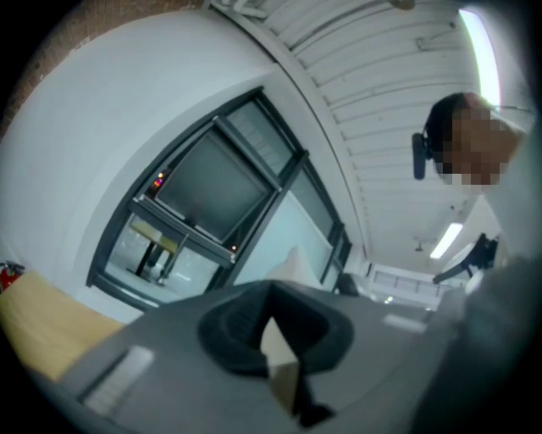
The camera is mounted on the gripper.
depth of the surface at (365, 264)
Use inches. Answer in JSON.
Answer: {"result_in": 132.5}
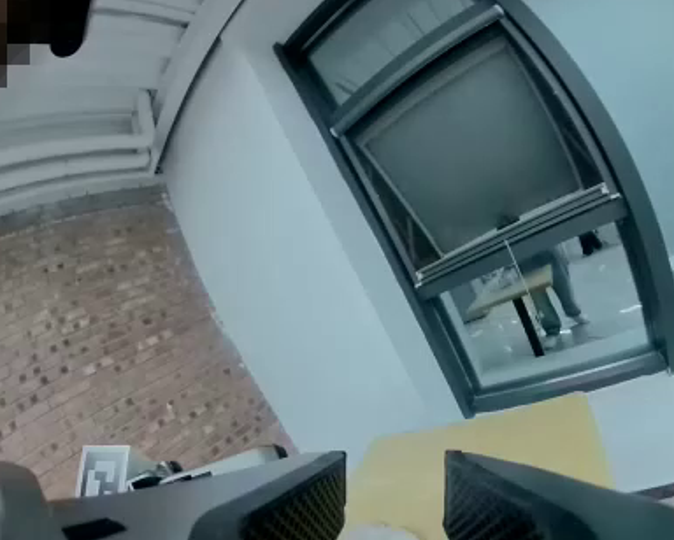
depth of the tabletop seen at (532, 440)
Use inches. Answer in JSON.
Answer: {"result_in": 14.0}
